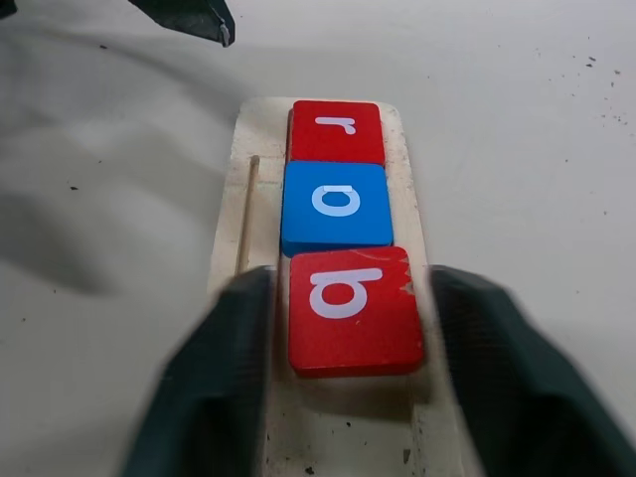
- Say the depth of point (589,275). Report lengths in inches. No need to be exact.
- 5 in
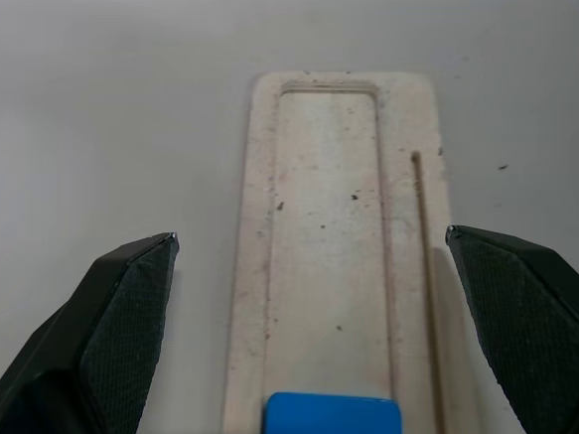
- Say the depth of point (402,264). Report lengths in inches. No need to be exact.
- 4 in
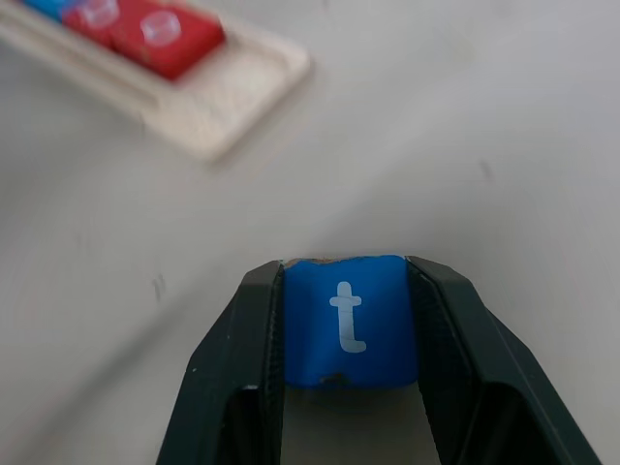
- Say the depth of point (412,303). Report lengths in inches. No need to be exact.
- 3 in
